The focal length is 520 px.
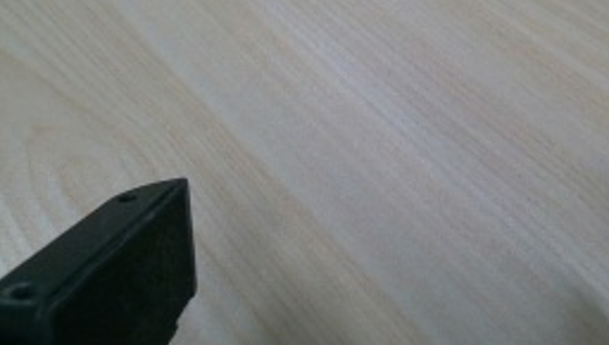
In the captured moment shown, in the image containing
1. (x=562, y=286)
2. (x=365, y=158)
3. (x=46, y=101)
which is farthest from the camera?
(x=46, y=101)

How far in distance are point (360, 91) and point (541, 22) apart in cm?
5.8

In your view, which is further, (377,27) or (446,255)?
(377,27)

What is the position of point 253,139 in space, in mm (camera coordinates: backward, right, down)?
(-135, -12, -9)

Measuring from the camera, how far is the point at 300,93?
0.139 meters

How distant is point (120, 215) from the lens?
7.8 centimetres

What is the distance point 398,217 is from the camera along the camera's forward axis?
0.395 ft

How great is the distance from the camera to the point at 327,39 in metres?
0.147

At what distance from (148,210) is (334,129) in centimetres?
6.4

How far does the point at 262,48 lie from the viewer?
148mm

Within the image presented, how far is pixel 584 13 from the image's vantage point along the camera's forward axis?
0.141m

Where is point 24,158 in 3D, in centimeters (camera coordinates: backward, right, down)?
(-14.1, -6.9, -0.4)

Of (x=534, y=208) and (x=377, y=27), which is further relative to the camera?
(x=377, y=27)

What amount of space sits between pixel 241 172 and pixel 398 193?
0.039 metres

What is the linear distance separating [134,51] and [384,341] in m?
0.105

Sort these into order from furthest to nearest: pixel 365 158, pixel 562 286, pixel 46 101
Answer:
pixel 46 101
pixel 365 158
pixel 562 286

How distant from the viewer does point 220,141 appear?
136mm

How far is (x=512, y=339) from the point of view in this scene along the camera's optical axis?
10.5 centimetres

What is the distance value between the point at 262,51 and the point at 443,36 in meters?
0.051

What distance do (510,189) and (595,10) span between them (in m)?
0.067

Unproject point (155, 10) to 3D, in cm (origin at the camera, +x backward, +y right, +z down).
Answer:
(-15.9, -4.3, -4.8)

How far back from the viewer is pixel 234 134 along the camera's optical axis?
0.448ft

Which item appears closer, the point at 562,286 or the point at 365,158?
the point at 562,286
